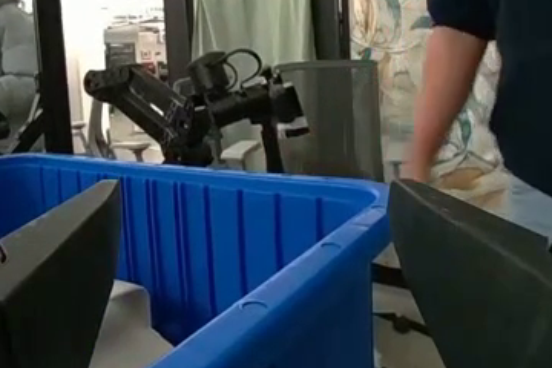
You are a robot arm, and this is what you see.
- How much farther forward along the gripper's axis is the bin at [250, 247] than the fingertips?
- 22 centimetres
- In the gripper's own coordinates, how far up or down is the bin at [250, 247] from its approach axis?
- down by 16 centimetres
